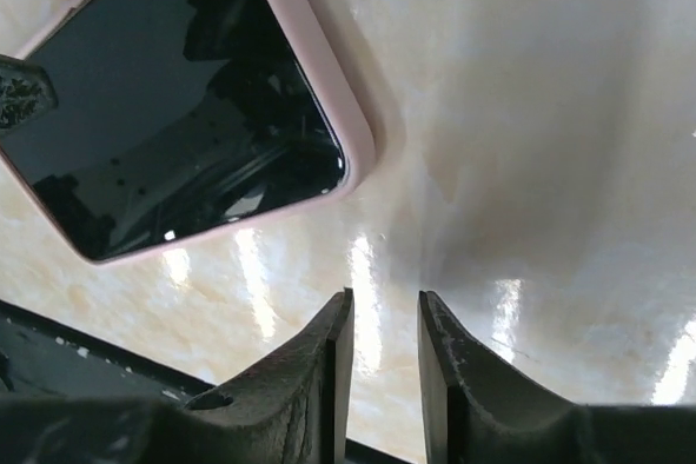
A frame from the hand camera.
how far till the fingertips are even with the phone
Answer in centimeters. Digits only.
3.1
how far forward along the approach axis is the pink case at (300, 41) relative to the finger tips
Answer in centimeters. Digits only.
2.7
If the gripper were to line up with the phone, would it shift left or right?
left
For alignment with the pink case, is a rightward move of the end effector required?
nope
